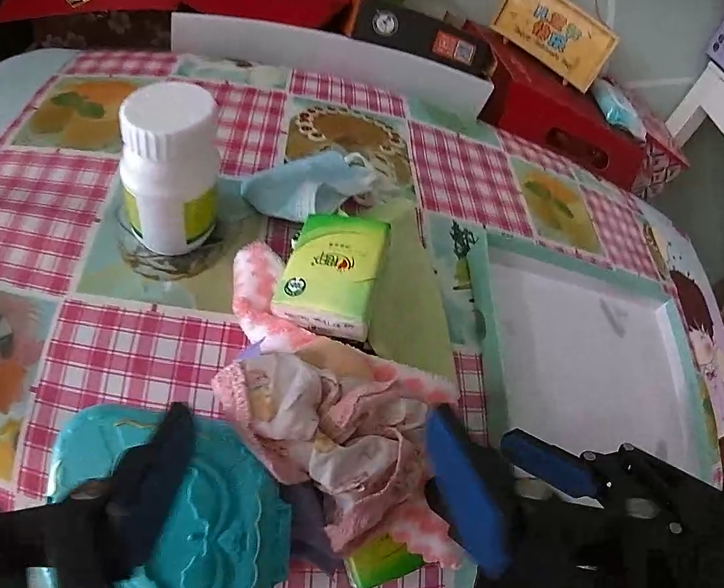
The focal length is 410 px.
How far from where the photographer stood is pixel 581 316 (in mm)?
328

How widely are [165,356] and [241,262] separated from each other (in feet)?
0.227

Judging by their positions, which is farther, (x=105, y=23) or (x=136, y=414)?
(x=105, y=23)

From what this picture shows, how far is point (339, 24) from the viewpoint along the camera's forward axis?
403mm

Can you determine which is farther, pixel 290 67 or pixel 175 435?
pixel 290 67

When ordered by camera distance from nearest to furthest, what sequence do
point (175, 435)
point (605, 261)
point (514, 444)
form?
point (175, 435) → point (514, 444) → point (605, 261)

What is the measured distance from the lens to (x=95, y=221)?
229 mm

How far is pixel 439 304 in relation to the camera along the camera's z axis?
27.1 cm

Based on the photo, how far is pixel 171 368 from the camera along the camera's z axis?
0.203 metres

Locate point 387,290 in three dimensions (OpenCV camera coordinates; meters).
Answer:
(0.015, -0.002, 0.236)

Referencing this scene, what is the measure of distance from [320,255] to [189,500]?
0.132 meters

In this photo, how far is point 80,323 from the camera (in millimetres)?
195

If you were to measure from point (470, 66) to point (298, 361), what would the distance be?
1.560 ft

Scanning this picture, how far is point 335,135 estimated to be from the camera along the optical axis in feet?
1.128

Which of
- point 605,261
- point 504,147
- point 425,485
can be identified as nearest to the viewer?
point 425,485

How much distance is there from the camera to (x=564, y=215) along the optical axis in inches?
15.99

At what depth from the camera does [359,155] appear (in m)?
0.314

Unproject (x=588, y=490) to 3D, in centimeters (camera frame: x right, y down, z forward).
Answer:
(10.9, 8.9, 15.1)

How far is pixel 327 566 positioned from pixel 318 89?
39.7cm

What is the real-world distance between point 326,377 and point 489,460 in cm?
6.0

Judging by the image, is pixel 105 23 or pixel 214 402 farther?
pixel 105 23

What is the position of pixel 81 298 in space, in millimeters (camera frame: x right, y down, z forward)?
(-168, 2, 202)

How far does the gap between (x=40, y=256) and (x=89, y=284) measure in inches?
1.78
